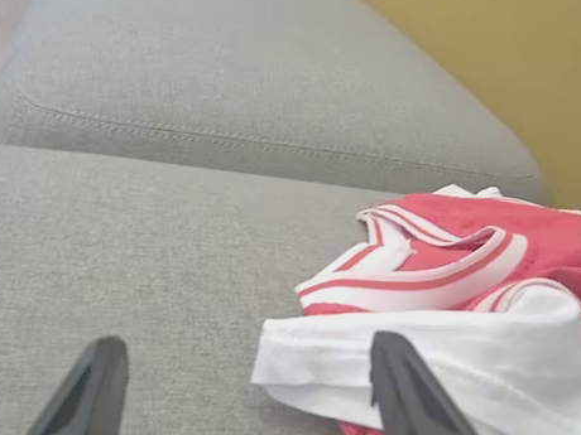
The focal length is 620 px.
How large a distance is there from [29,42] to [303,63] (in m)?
0.267

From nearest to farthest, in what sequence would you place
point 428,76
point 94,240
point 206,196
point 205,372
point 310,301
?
point 205,372 < point 310,301 < point 94,240 < point 206,196 < point 428,76

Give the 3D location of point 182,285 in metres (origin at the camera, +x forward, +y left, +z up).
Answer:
(0.256, 0.045, -0.029)

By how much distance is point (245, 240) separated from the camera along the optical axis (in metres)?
0.306

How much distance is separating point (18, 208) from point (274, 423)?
0.548ft

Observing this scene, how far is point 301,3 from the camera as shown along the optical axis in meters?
0.889

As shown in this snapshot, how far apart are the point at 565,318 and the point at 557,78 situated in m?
0.591

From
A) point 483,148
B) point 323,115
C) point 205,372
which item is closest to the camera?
point 205,372

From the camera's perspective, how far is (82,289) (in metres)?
0.240

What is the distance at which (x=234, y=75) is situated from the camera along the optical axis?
0.591m

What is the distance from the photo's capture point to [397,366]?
0.094m

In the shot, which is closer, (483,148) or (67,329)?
(67,329)

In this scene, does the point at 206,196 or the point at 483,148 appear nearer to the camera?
the point at 206,196

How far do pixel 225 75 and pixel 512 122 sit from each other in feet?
1.295

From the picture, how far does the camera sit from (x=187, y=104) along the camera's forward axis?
541mm

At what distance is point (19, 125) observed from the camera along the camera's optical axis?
50.4 cm

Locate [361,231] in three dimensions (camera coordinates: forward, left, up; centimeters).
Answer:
(34.6, -3.9, -0.8)

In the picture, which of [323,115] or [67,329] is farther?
[323,115]

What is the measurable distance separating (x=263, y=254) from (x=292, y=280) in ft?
0.079

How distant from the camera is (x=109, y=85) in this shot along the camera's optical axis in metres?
0.531

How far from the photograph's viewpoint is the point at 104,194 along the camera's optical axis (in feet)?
1.053

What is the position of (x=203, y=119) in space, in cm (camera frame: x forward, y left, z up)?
(53.7, 7.4, 8.3)

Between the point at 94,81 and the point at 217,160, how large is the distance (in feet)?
0.409
